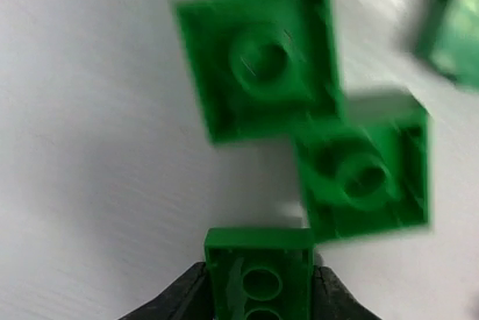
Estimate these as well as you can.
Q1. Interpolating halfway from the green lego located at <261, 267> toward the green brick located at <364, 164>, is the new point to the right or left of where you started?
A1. Right

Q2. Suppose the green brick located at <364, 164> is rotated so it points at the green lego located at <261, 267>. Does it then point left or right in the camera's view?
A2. Left

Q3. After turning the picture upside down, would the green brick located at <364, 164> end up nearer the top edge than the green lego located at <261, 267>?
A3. No

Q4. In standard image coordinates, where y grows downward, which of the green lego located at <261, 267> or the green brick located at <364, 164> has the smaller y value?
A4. The green brick

